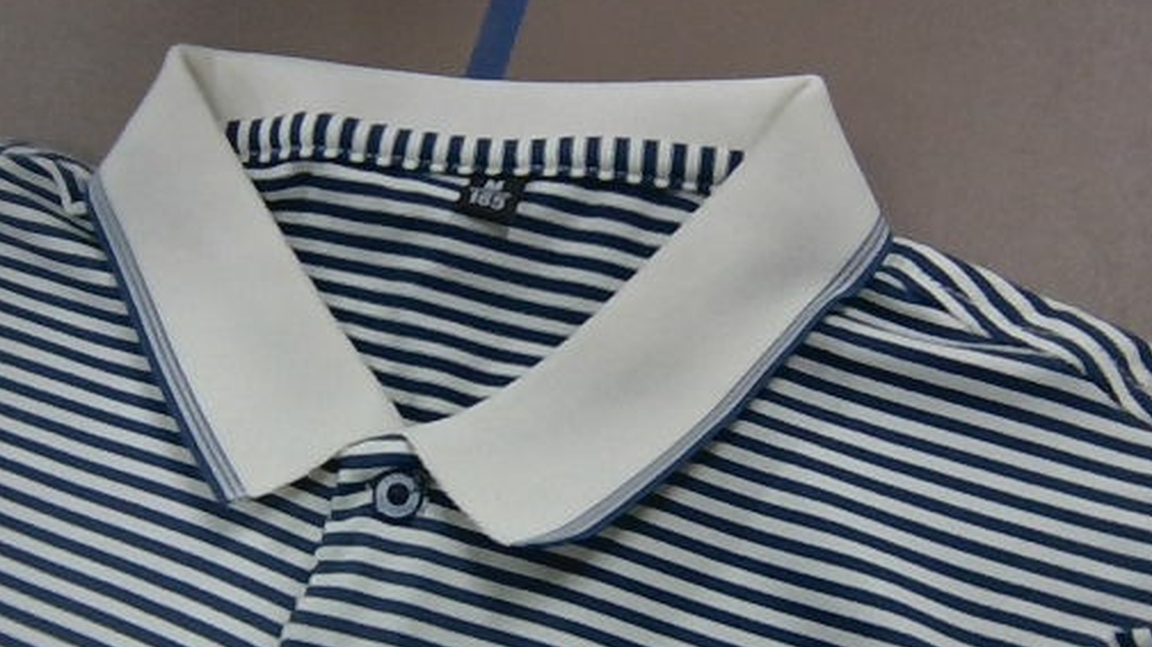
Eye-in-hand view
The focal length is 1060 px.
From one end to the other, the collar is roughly 6.5 inches.
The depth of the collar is 9.7 inches.
